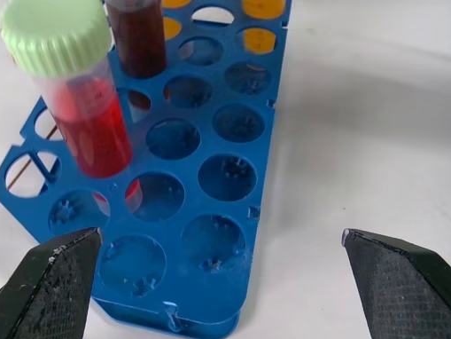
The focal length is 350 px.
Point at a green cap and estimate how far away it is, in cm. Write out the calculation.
Pixel: (54, 37)
Endpoints: (3, 39), (110, 39)
Size in the image = 110 − 3 = 107 px
True size ≈ 3.3 cm
Distance from the camera = focal length × true size / size in the image = 350 × 3.3 / 107 = 10.8 cm
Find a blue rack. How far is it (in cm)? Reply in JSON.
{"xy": [173, 272], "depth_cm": 14.8}
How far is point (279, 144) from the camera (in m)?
0.234
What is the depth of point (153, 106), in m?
0.190
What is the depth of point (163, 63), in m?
0.200
